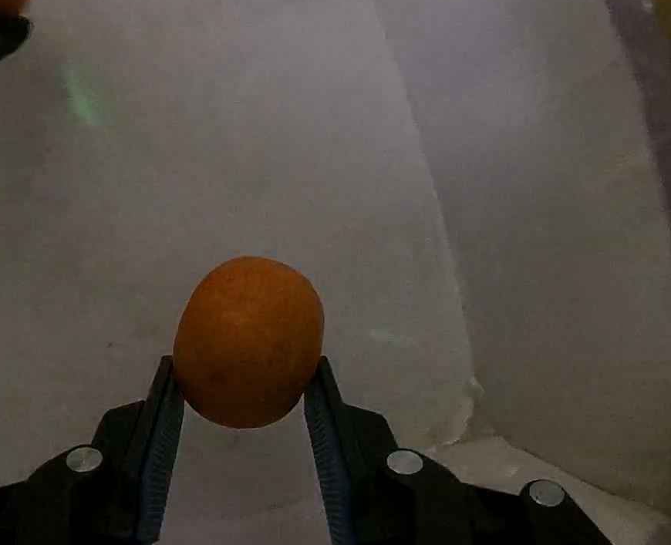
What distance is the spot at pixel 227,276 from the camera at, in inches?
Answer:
The camera is 4.3 inches from the spot at pixel 227,276.
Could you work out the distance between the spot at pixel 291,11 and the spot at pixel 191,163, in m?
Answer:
Close to 0.077 metres.
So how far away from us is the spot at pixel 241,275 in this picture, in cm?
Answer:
10.9 centimetres from the camera.
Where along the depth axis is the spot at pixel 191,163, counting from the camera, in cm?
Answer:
The spot at pixel 191,163 sits about 15.9 centimetres away.
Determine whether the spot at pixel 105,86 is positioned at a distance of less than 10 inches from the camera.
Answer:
Yes
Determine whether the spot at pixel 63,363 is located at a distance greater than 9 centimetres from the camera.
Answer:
Yes
